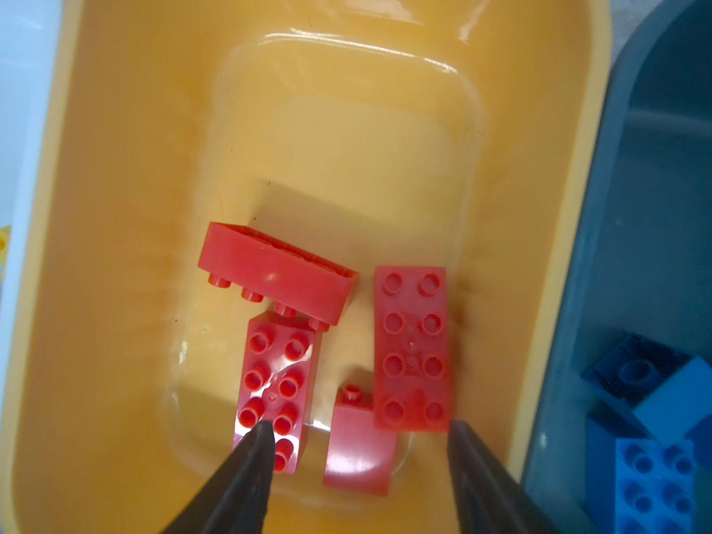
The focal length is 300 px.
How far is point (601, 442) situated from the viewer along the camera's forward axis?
0.136 metres

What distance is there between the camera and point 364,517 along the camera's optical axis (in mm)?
146

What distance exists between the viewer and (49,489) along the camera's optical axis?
4.40 inches

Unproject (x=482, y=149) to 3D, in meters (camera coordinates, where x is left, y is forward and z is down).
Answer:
(-0.059, 0.140, -0.052)

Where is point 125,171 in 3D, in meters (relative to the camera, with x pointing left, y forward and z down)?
(0.092, 0.122, -0.036)

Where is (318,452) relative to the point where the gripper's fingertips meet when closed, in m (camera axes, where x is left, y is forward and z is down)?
(0.021, 0.063, 0.041)

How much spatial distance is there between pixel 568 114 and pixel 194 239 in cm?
16.4

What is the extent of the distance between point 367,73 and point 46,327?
16.1cm

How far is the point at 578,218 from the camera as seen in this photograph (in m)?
0.084

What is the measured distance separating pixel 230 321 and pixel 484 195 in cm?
13.8

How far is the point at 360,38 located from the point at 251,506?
17.4 centimetres

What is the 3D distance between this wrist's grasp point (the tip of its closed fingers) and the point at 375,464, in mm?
58

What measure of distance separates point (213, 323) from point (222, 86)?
0.113 meters

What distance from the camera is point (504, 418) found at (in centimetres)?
9.0

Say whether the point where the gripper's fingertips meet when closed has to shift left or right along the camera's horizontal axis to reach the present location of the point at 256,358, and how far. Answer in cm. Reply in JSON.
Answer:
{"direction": "left", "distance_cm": 4.6}

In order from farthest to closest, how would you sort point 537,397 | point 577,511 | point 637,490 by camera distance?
point 577,511 > point 637,490 > point 537,397

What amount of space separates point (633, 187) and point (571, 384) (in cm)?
9.5

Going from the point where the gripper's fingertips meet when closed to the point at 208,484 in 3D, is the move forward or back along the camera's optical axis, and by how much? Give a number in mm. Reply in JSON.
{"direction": "back", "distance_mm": 25}

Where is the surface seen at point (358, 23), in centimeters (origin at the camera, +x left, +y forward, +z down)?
(-0.1, 13.7, -10.5)

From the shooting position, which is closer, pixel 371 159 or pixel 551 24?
pixel 551 24

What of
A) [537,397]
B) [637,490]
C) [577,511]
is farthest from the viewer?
[577,511]

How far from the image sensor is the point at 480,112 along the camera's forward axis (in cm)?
13.9

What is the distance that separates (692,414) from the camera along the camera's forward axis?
0.113 metres

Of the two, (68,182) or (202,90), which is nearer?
(68,182)

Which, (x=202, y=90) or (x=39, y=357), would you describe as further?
(x=202, y=90)

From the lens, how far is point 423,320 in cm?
12.4

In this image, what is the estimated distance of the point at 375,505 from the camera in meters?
0.149
